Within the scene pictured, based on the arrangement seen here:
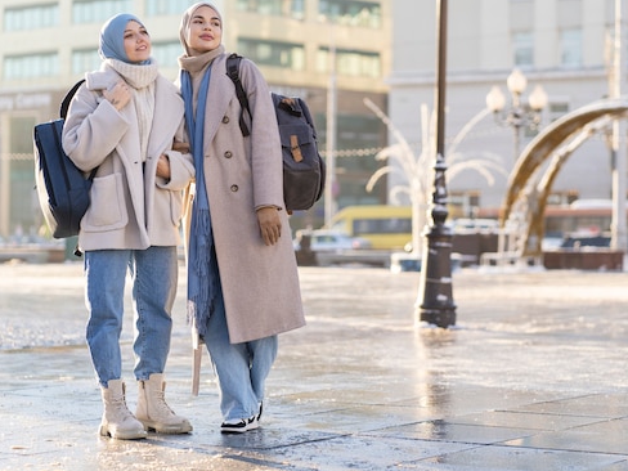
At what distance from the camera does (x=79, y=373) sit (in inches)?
379

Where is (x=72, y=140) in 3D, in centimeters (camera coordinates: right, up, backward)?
(-101, 39, -651)

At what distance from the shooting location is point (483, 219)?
57440 millimetres

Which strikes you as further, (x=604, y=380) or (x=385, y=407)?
(x=604, y=380)

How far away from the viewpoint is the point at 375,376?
9.53 metres

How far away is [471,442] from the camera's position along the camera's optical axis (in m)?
6.35

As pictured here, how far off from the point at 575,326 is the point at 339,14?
63.2 m

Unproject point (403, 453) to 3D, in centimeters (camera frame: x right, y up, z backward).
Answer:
(34, -84, -602)

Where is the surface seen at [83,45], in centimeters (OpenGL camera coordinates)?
(-1140, 936, -7693)

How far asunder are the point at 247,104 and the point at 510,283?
2139 cm

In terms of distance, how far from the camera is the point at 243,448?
244 inches

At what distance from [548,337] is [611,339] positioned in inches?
21.5

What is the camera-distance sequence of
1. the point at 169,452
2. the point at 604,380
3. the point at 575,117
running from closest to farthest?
the point at 169,452, the point at 604,380, the point at 575,117

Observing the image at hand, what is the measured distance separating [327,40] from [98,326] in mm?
71038

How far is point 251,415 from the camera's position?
6.72m

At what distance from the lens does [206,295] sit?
265 inches

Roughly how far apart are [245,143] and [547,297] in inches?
617

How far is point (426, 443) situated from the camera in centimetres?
632

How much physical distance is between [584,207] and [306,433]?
161ft

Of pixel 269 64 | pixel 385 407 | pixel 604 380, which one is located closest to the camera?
pixel 385 407

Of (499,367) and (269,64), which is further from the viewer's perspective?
(269,64)

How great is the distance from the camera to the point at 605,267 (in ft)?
131

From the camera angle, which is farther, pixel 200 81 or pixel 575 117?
pixel 575 117
